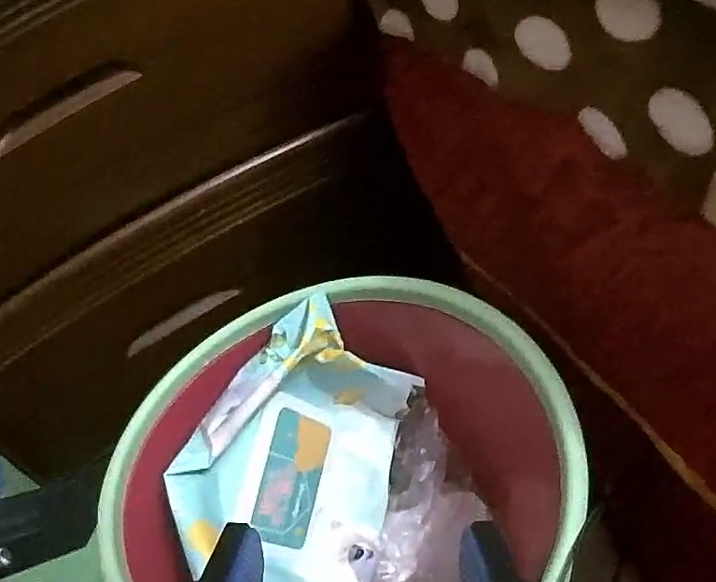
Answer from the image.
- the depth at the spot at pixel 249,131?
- 13.6 inches
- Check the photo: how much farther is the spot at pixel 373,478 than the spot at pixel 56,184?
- 3.0 inches
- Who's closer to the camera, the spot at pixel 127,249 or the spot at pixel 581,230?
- the spot at pixel 581,230
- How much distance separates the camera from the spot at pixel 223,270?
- 15.4 inches
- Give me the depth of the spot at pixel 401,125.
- 14.0 inches
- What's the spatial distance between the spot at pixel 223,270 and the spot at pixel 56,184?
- 5.3 inches
